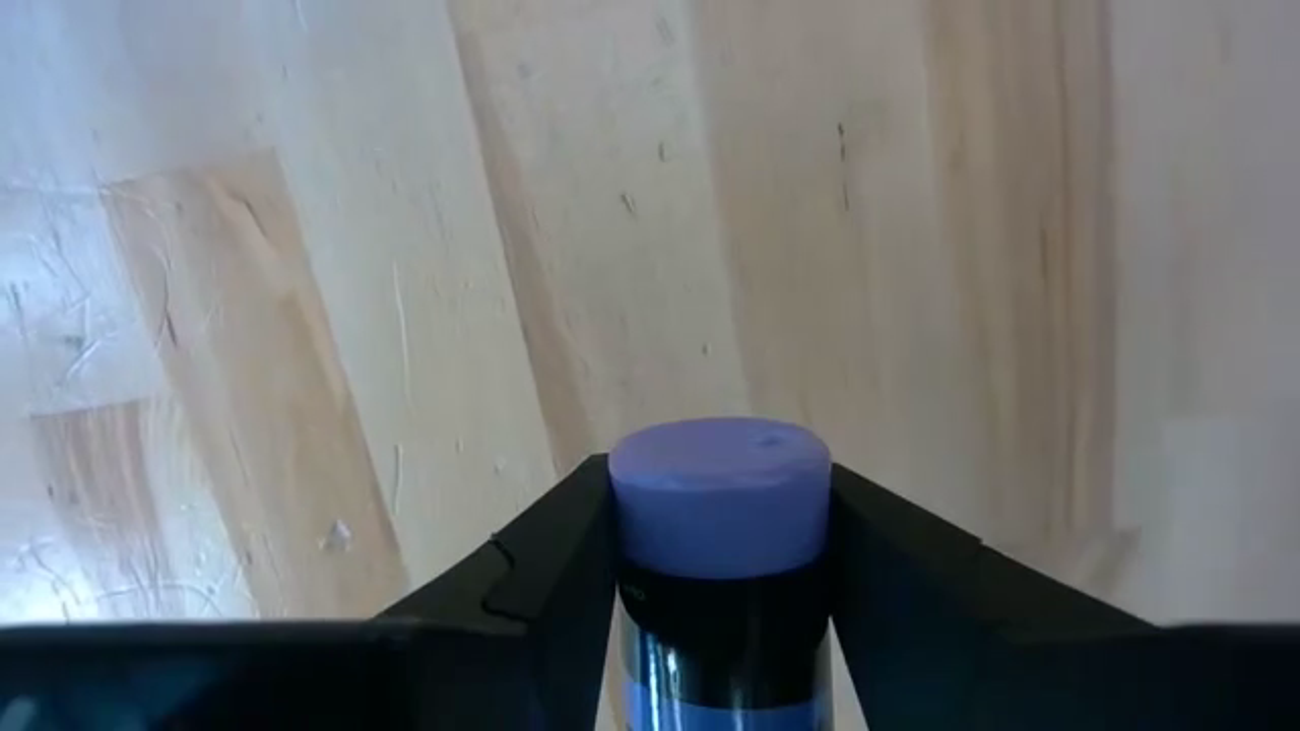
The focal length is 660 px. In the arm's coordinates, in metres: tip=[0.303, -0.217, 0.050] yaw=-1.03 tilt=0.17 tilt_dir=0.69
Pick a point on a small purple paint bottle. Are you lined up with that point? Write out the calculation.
Small purple paint bottle: pixel (720, 478)
Going straight down, the gripper lands at: (716, 486)
Gap right in the picture: about -0.001 m
Gap up in the picture: about 0.010 m
Picture right, in the arm's axes = (cos(yaw), sin(yaw)) = (cos(-1.03), sin(-1.03)) = (0.515, -0.857)
Picture up, in the arm's axes = (-sin(yaw), cos(yaw)) = (0.857, 0.515)
Move = gap right * picture right + gap up * picture up = -0.001 * (0.515, -0.857) + 0.010 * (0.857, 0.515) = (0.008, 0.006) m
Goal = tip + move = (0.303, -0.217) + (0.008, 0.006) = (0.311, -0.211) m
Length of the move = sqrt(0.008^2 + 0.006^2) = 0.010 m
Lined up (within 0.02 m)? 0.010 < 0.02, so yes
